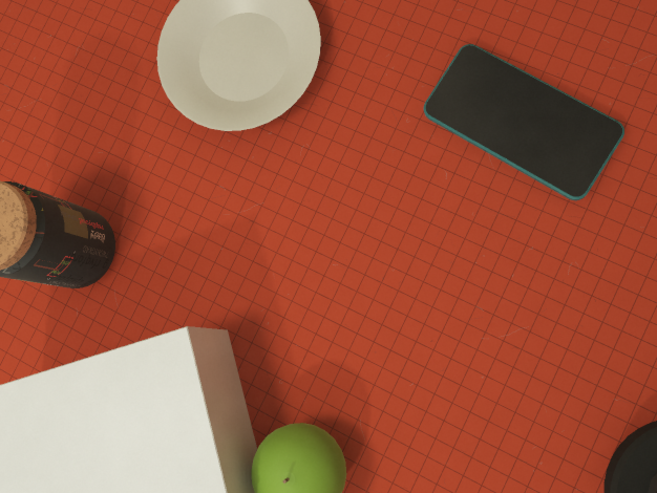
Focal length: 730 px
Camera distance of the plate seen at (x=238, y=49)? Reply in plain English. About 68.7 cm.
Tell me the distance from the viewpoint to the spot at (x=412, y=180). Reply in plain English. It's about 63.9 cm away.
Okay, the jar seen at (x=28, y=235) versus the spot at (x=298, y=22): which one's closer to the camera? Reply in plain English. The jar seen at (x=28, y=235) is closest.
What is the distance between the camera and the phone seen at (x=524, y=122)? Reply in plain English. The camera is 61.9 cm from the phone seen at (x=524, y=122).
